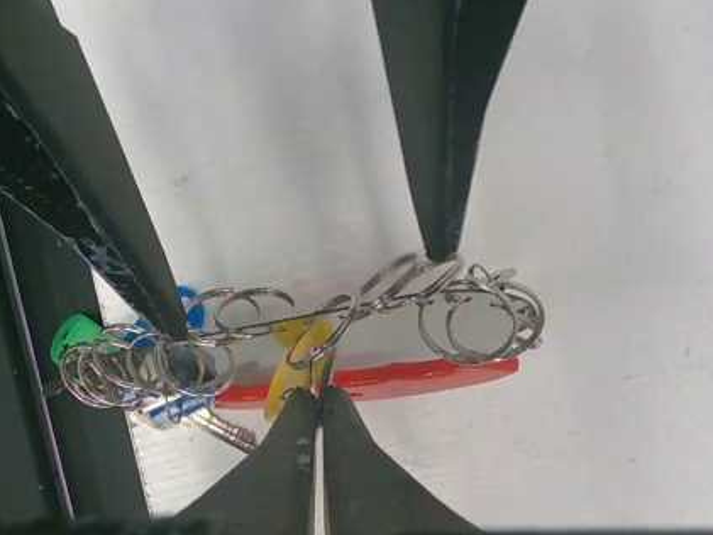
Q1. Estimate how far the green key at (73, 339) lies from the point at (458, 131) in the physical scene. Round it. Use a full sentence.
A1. A string stretched from the point at (458, 131) to the green key at (73, 339) would measure 0.19 m.

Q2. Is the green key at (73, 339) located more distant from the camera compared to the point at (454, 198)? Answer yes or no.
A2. yes

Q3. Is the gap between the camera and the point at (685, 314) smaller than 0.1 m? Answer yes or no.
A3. no

